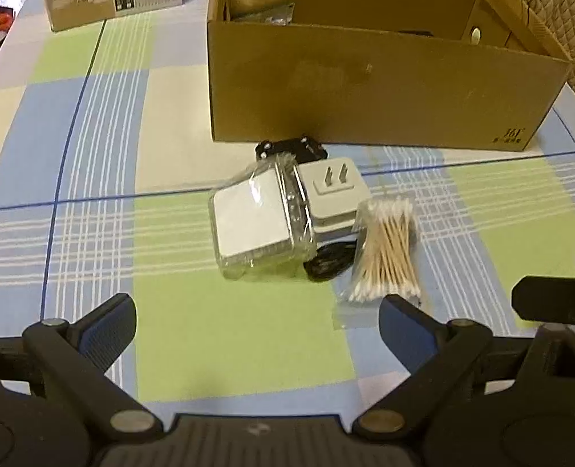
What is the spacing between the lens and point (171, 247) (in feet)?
1.029

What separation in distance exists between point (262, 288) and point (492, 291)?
0.187 metres

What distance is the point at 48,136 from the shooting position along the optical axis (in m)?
0.355

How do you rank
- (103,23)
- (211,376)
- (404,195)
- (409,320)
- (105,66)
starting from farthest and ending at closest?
(103,23) → (105,66) → (404,195) → (211,376) → (409,320)

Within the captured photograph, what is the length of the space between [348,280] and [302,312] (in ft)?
0.144

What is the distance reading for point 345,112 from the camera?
0.349 m

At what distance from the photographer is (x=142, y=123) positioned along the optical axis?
1.230 feet

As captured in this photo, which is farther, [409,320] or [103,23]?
[103,23]

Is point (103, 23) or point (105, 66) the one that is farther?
point (103, 23)

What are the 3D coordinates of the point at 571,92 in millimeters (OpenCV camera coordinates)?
(420, -194, 495)

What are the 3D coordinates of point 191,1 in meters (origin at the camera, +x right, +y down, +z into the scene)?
(-0.126, -0.310, 0.499)

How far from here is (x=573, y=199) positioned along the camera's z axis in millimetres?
384

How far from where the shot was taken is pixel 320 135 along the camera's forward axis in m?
0.372

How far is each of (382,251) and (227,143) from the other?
172 mm

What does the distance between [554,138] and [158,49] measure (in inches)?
19.01

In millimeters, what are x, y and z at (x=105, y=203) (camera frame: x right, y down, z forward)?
(-148, -23, 326)

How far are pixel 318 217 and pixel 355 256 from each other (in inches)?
1.56

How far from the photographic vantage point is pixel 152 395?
252mm

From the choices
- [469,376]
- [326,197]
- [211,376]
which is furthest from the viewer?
[326,197]

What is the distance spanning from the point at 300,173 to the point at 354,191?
0.147 ft

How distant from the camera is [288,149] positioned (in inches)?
13.88

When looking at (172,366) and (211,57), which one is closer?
(172,366)

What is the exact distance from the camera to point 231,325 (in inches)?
11.29
